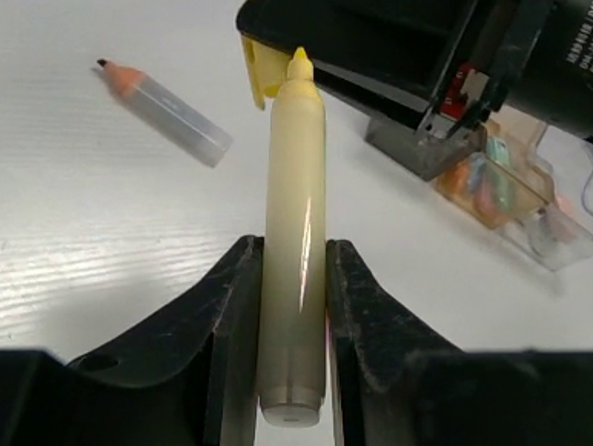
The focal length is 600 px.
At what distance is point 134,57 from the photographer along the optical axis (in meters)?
0.415

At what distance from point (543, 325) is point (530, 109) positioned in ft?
1.189

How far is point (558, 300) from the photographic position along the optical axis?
0.562 metres

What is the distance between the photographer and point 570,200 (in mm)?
619

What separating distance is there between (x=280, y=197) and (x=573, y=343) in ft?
1.627

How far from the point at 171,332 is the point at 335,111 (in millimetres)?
437

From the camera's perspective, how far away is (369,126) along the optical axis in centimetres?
51.1

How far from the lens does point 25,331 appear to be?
307mm

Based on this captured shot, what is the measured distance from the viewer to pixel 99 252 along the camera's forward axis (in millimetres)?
344

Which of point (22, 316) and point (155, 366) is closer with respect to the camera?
point (155, 366)

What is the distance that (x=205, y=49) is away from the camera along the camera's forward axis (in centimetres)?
45.5

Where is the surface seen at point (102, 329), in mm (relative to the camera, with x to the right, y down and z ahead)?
(-103, 56, 328)

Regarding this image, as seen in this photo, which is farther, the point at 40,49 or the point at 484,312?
the point at 484,312

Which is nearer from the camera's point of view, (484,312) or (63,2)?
(63,2)

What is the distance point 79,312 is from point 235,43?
252mm

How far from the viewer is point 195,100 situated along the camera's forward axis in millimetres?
429

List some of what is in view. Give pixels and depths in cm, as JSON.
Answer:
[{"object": "marker", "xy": [292, 160], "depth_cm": 14.1}]

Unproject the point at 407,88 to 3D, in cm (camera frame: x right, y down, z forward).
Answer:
(3.7, -4.5, 19.8)
